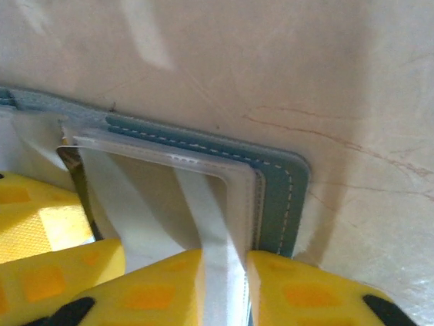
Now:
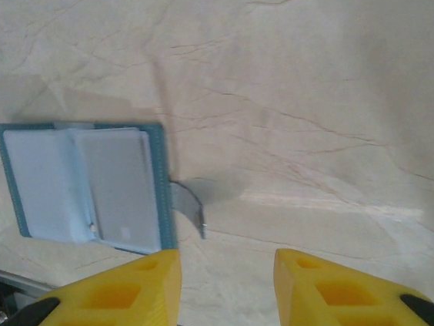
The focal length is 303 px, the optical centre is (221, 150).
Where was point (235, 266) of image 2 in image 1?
out of view
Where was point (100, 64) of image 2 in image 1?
out of view
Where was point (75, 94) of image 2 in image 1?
[53, 28]
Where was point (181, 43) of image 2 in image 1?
out of view
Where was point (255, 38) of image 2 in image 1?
out of view
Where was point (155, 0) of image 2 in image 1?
out of view
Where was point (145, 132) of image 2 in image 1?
[254, 176]
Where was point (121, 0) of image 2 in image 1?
out of view
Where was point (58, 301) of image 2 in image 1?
on the gripper
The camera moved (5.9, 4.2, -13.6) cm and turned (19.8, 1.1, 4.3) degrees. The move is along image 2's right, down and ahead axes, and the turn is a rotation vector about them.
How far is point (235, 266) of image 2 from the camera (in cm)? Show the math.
Match in image 1: out of view, so can't triangulate
Depth ≈ 21.2 cm
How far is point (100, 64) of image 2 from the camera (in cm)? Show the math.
Match in image 1: out of view, so can't triangulate
Depth ≈ 20.8 cm
